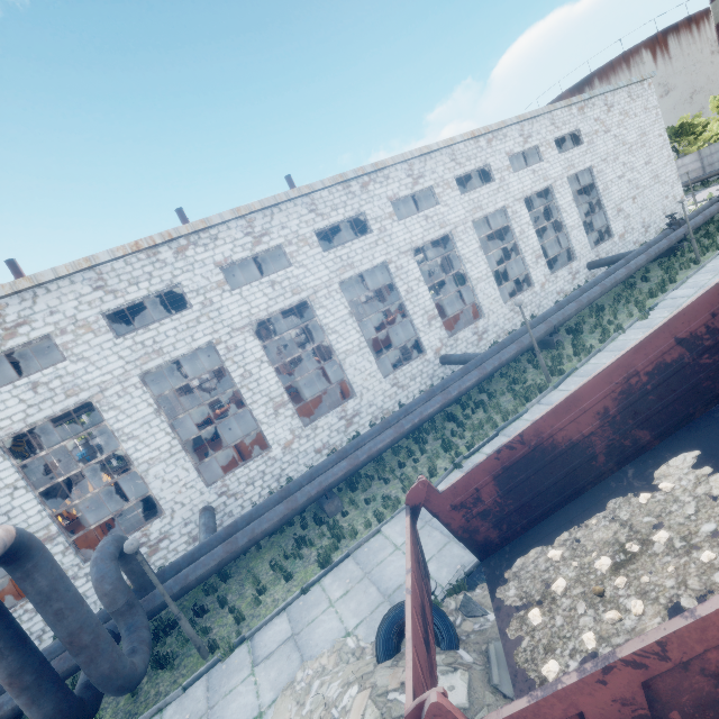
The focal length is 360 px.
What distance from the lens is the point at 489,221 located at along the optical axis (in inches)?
1350

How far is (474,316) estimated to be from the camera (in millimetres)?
23719

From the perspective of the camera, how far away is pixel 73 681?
996cm

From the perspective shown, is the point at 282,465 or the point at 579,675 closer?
the point at 579,675

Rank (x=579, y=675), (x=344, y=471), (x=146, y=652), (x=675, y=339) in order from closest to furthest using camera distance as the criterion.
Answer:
(x=579, y=675) → (x=675, y=339) → (x=146, y=652) → (x=344, y=471)

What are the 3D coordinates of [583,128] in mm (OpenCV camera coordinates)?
(15118, -15573, 24250)

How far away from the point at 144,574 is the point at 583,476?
11.8 m

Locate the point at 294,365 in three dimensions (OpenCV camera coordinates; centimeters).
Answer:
(-637, 61, 3544)

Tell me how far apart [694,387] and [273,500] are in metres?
11.2

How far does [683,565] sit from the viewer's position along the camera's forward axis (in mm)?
3725

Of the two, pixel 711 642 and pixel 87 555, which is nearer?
pixel 711 642

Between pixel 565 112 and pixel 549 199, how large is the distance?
5536 mm

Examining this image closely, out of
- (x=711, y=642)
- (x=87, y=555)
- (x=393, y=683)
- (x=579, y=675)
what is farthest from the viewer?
(x=87, y=555)

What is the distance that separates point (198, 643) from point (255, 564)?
2.83 meters

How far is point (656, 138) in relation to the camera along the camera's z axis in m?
27.8

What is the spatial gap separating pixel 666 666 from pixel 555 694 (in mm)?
754

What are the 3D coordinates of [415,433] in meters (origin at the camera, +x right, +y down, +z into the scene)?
(2.26, 3.00, 14.64)

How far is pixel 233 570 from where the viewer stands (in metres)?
11.5

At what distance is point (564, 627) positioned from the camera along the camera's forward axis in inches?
163

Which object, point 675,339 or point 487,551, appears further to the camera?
point 487,551

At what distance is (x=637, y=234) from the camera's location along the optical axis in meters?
26.5

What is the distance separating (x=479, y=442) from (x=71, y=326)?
1462cm

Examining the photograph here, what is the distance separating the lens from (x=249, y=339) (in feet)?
49.4
